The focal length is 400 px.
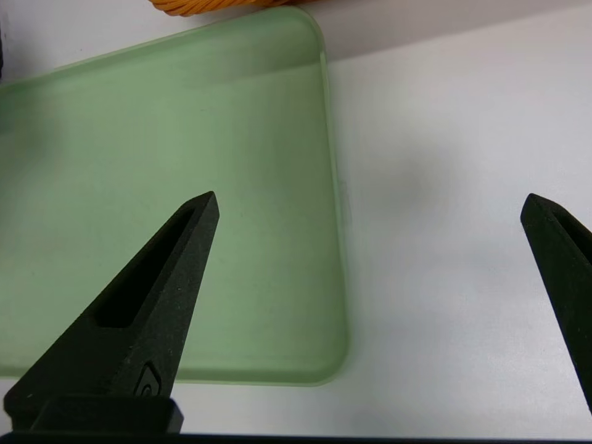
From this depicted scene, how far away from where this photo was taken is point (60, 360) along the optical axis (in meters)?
0.070

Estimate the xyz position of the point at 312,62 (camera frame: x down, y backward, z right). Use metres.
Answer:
(-0.116, -0.292, 0.013)

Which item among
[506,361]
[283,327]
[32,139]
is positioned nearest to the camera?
[506,361]

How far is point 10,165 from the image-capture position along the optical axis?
405 millimetres

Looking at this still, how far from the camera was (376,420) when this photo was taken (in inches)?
10.77

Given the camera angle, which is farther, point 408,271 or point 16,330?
point 16,330

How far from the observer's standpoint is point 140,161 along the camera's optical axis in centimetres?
34.9

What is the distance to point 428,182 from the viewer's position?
261 mm

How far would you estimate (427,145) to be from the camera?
0.262m

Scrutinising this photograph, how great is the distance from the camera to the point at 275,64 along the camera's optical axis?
303mm

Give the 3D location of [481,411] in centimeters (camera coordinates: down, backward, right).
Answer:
(12.3, -24.7, 12.0)

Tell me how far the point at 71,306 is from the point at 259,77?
264 mm

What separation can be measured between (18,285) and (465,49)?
437mm

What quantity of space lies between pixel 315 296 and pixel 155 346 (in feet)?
0.705

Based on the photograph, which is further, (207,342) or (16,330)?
(16,330)

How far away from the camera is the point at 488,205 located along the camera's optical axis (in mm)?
247

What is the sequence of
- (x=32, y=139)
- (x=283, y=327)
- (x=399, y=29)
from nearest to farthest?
1. (x=399, y=29)
2. (x=283, y=327)
3. (x=32, y=139)

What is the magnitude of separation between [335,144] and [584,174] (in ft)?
0.525

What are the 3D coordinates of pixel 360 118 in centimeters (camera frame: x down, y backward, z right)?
(-7.3, -27.9, 4.6)

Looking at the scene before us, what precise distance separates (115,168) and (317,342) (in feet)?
0.743

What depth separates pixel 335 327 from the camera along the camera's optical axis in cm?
28.5

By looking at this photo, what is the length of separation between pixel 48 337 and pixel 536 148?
434 millimetres
